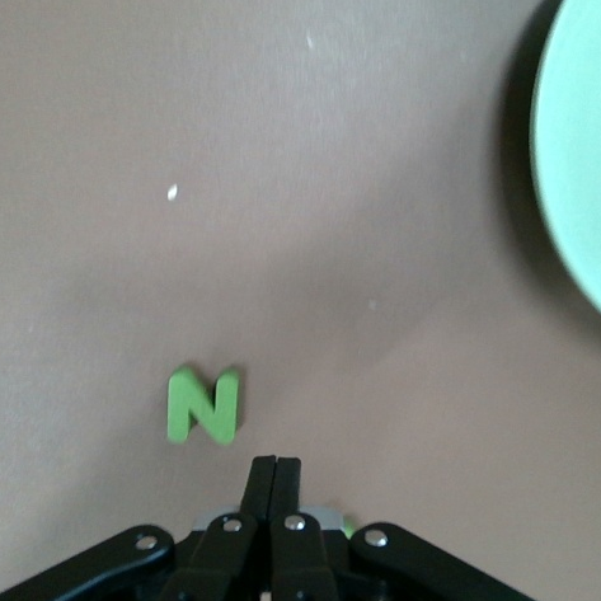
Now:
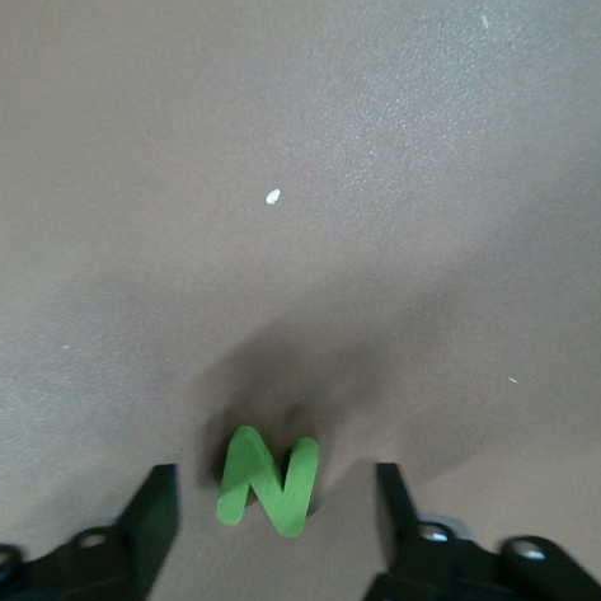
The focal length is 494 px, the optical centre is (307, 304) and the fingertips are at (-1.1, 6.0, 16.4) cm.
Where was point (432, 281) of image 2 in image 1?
[303, 243]
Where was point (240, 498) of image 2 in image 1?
[184, 422]
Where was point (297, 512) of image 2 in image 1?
[228, 425]
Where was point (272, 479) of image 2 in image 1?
[205, 404]
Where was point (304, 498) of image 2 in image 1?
[231, 415]
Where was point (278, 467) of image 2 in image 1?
[209, 395]
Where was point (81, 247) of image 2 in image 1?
[29, 250]
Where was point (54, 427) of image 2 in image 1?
[30, 392]
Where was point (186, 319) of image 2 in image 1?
[121, 294]
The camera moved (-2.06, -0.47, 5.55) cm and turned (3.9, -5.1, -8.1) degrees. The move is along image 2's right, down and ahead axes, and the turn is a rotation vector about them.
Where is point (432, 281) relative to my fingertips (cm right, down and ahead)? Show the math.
Same point in image 1: (303, 243)
Lens distortion: small
With the camera's turn undone = (303, 243) rotated by (-3.9, 5.1, 8.1) degrees = (353, 280)
Shift in x = 353 − 432 = -79 px
Pixels from centre = 353 − 307 = 46 px
Depth = (focal length × move right − pixels from centre × move ahead) / shift = (494 × (-2.06) − 46 × 5.55) / (-79) = (-1017.64 − 255.3) / (-79) = -1272.94 / (-79) = 16.1 cm
Right of the camera = (x − centre x) × depth / focal length = (432 − 307) × 16.1 / 494 = 4.1 cm
Down from the camera = (y − centre y) × depth / focal length = (281 − 304) × 16.1 / 494 = -0.7 cm
Offset = (right, down, depth) − fingertips = (4.1, -0.7, 16.1) − (-1.1, 6.0, 16.4) = (5.2, -6.7, -0.3) cm
If I closed now, would that point be between the fingertips? no
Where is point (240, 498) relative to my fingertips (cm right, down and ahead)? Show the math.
Same point in image 1: (184, 422)
Lens distortion: small
With the camera's turn undone = (184, 422) rotated by (-3.9, 5.1, 8.1) degrees = (210, 440)
Shift in y = 440 − 498 = -58 px
Pixels from centre = 440 − 304 = 136 px
Depth = (focal length × move down − pixels from centre × move ahead) / shift = (494 × (-0.47) − 136 × 5.55) / (-58) = (-232.18 − 754.8) / (-58) = -986.98 / (-58) = 17.0 cm
Right of the camera = (x − centre x) × depth / focal length = (240 − 307) × 17.0 / 494 = -2.3 cm
Down from the camera = (y − centre y) × depth / focal length = (498 − 304) × 17.0 / 494 = 6.7 cm
Offset = (right, down, depth) − fingertips = (-2.3, 6.7, 17.0) − (-1.1, 6.0, 16.4) = (-1.2, 0.7, 0.6) cm
If I closed now, would that point be between the fingertips? maybe
